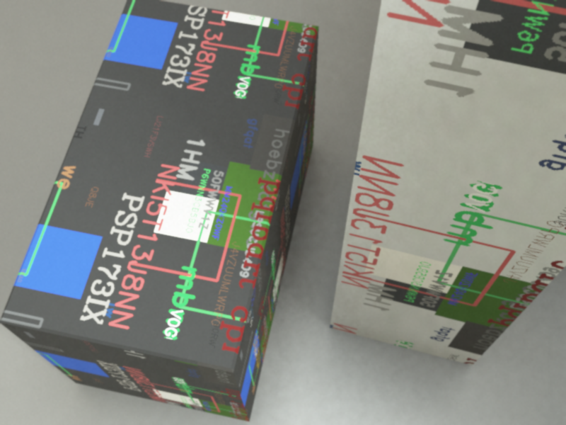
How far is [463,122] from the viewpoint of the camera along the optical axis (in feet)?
0.436

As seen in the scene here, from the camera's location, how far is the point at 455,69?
0.120m

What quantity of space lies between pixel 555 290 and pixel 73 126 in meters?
0.208

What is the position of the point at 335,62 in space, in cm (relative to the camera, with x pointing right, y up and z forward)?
(2.3, 6.7, 32.3)

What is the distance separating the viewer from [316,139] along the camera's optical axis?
30.6 centimetres

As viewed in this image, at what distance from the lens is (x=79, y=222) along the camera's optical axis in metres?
0.205

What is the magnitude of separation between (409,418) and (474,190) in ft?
0.423

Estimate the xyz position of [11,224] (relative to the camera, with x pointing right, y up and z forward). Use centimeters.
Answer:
(-10.9, -0.5, 29.0)

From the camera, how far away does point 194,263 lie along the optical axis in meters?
0.199

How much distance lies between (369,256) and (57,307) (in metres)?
0.086

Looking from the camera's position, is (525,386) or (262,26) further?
(525,386)

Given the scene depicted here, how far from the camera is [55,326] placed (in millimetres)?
192

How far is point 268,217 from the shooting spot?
20.5 centimetres

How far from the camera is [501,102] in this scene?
125mm

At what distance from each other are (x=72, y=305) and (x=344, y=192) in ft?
0.438

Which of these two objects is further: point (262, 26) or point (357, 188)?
point (262, 26)

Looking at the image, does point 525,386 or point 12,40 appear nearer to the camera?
point 525,386
